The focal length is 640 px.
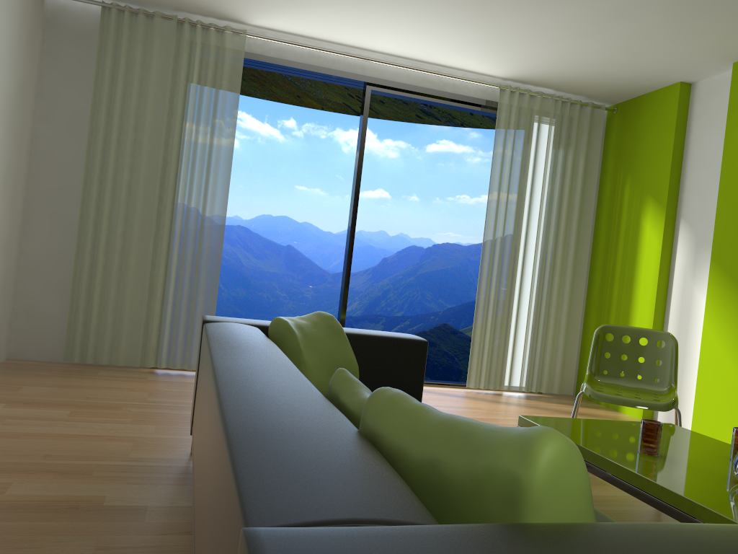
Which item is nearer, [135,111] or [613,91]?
[135,111]

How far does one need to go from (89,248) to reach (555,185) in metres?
3.80

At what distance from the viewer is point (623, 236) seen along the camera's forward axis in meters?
5.40

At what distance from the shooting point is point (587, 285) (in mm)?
5806

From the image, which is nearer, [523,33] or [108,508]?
[108,508]

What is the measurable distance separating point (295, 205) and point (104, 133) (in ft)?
22.2

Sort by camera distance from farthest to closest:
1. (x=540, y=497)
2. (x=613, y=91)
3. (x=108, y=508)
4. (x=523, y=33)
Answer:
(x=613, y=91)
(x=523, y=33)
(x=108, y=508)
(x=540, y=497)

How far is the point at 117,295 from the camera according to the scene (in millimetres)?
4632

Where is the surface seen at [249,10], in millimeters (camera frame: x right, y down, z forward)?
(-844, -1874, 4498)

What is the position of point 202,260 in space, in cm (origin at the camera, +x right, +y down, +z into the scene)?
(-123, -12, 474)

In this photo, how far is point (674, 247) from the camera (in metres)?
4.96

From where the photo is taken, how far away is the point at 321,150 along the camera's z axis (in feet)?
37.3

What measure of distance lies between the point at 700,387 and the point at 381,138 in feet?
26.5

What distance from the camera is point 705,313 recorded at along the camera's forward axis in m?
4.46

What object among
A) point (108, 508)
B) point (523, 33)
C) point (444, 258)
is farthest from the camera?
point (444, 258)

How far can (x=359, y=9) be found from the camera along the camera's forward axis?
4.26 meters

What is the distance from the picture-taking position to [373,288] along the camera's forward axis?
11.5m

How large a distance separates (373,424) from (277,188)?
10.4m

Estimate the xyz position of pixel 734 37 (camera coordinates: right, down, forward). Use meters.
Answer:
(2.31, -1.52, 4.04)

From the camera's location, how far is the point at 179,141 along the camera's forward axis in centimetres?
472

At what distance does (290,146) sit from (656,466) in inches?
386

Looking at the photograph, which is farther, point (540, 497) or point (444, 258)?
point (444, 258)

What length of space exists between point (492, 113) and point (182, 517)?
4.39m
